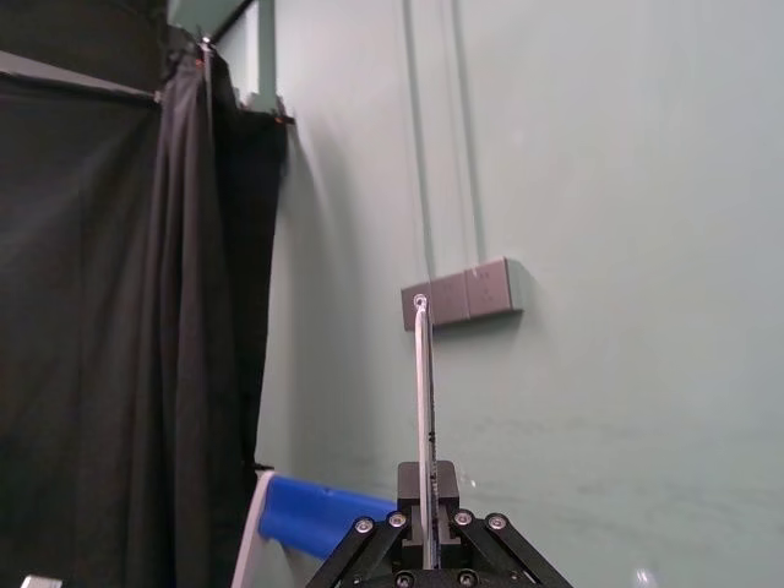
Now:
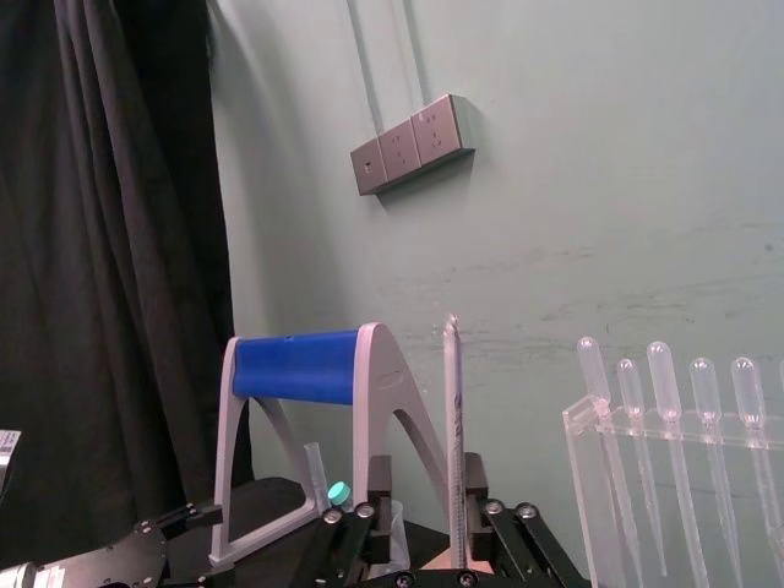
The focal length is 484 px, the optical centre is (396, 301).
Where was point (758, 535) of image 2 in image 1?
out of view
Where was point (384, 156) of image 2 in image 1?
[433, 299]
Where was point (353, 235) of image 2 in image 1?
[391, 365]
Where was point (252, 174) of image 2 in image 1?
[302, 287]
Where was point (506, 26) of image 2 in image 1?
[563, 207]
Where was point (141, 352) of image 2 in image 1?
[165, 451]
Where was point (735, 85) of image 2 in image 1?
out of view
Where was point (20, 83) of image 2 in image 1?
[115, 188]
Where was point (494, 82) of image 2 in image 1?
[547, 253]
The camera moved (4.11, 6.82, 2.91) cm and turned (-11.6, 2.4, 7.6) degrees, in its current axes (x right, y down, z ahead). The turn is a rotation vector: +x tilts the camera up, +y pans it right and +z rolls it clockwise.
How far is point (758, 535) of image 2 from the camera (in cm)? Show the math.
Same point in image 1: out of view, so can't triangulate
Estimated depth ≈ 54.4 cm
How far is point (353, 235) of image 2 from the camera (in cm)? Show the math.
Same point in image 1: (391, 365)
Lens distortion: small
Without the rotation = (391, 365) rotated by (11.6, -2.4, -7.6) degrees = (373, 268)
Disparity in y = 268 − 235 = 33 px
Pixels from centre = 268 − 301 = -33 px
Depth = (focal length × move down − pixels from centre × move ahead) ÷ disparity = (484 × 6.82 − (-33) × 2.91) ÷ 33 = (3300.88 − (-96.03)) ÷ 33 = 3396.91 ÷ 33 = 102.9 cm
